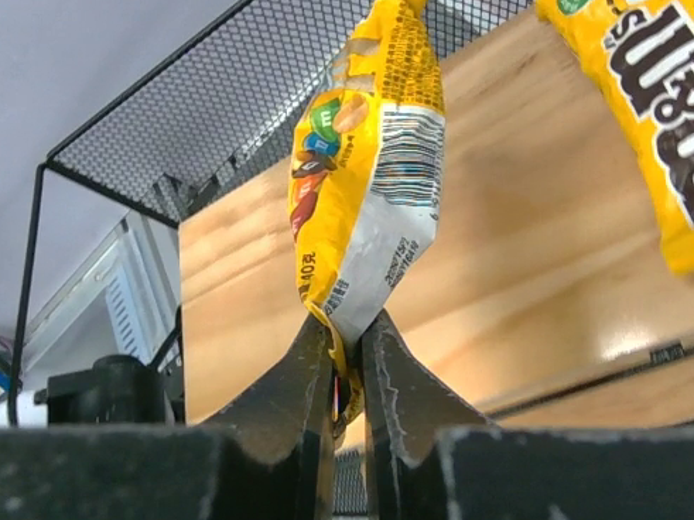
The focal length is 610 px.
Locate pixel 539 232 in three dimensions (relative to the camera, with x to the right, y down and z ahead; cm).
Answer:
(7.0, -1.0, 21.9)

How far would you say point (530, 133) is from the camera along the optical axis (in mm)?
233

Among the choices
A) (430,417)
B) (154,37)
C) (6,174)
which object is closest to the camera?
(430,417)

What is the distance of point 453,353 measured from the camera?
226 mm

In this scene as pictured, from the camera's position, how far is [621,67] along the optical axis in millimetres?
200

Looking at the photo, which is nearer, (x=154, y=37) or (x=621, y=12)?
(x=621, y=12)

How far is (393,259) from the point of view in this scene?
0.13 m

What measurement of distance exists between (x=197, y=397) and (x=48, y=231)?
1.512 ft

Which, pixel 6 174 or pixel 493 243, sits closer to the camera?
pixel 493 243

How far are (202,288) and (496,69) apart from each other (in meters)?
0.18

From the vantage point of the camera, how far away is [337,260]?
0.417 feet

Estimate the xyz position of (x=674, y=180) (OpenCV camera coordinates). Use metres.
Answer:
(0.097, -0.024, 0.178)

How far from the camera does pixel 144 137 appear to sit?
61.5 centimetres

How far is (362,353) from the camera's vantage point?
0.355ft

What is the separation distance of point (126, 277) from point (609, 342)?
56.6cm

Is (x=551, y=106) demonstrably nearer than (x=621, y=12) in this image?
No

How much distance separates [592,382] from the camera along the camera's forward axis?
0.669 ft

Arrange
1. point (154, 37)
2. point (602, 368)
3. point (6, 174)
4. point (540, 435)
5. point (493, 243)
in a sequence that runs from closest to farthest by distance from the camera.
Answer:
point (540, 435), point (602, 368), point (493, 243), point (154, 37), point (6, 174)

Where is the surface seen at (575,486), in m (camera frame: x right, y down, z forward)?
(0.012, 0.012, 0.032)

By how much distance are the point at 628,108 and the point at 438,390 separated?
14.5 centimetres

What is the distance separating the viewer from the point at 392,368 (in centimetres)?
10.1

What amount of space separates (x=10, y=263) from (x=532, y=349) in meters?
0.64

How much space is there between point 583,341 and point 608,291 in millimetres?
18
